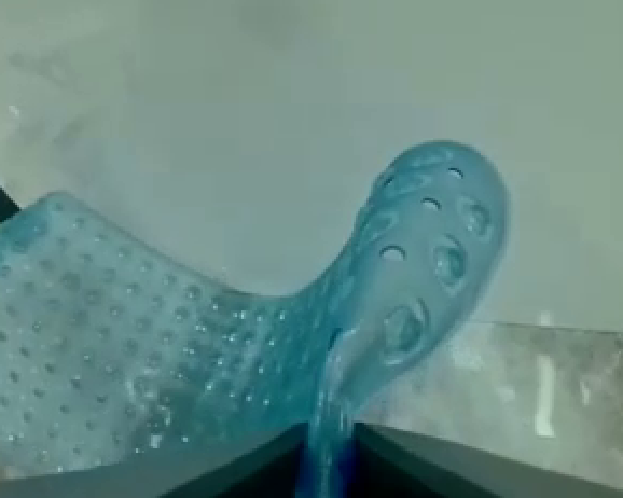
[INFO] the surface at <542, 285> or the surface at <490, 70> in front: The surface at <490, 70>
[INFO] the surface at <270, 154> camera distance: 34.8 centimetres
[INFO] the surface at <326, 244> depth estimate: 43.0 centimetres
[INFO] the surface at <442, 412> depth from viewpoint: 38.6 centimetres
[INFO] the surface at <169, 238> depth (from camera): 56.0 centimetres
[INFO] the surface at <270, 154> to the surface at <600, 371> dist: 51.8 centimetres
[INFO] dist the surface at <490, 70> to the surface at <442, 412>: 40.4 centimetres
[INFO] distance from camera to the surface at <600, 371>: 33.0 centimetres
